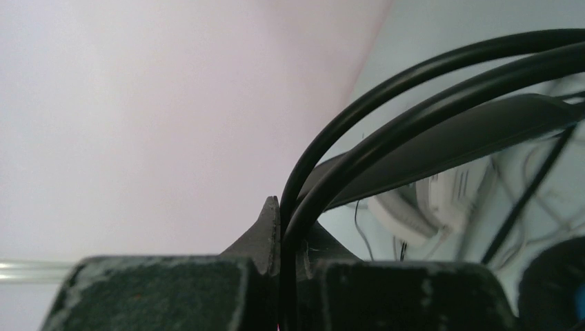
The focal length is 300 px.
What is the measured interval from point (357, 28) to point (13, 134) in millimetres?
662

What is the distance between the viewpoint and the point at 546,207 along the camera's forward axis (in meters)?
0.325

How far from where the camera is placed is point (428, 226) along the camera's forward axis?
0.434m

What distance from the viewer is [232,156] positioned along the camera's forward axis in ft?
2.160

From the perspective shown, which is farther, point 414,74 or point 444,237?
point 444,237

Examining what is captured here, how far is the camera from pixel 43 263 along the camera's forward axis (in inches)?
24.28

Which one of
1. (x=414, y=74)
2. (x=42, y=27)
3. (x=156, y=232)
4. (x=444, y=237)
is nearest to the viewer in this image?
(x=414, y=74)

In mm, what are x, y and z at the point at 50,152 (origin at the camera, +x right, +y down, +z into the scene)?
(-441, -24, 529)

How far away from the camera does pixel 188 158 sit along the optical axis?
625 millimetres

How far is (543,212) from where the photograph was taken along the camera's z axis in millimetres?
326

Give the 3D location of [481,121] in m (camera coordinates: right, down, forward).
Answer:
(0.058, -0.014, 0.091)

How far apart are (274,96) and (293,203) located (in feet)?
1.765

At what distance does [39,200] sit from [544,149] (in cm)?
81.0

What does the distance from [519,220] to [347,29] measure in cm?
46.1

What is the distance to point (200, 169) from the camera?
64.4cm

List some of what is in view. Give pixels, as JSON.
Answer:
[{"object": "doubled black cable", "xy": [386, 131]}]

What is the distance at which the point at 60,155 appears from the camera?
1.758 feet

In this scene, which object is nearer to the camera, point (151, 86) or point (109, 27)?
point (109, 27)
